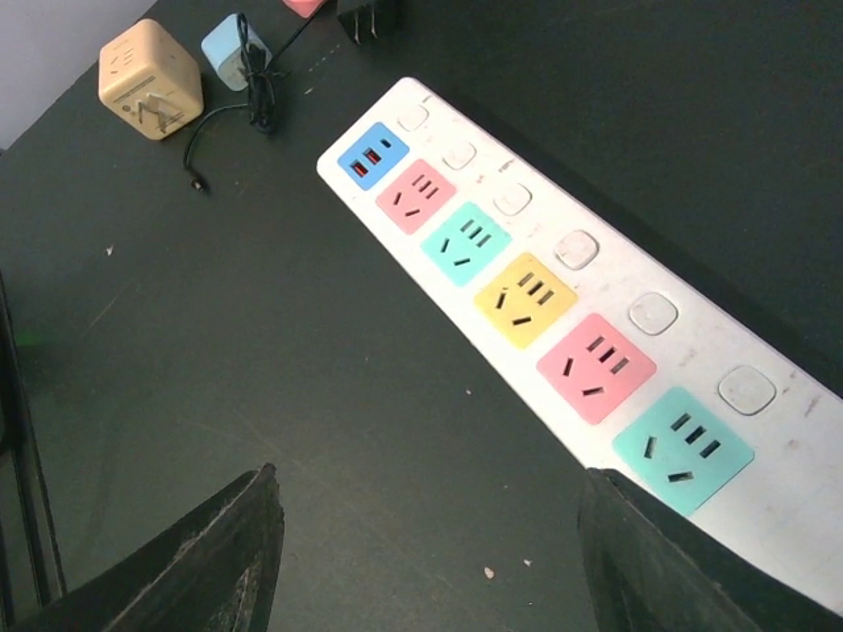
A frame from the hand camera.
- Of left or right, which half of the picture lacks the tan cube adapter?
= right
- Which direction should a lid resting on the black plug be shifted in the image to cover the tan cube adapter instead, right or left?
= left
- Which side of the black plug is its near side to the gripper, right or left, as the camera sees it?
= right
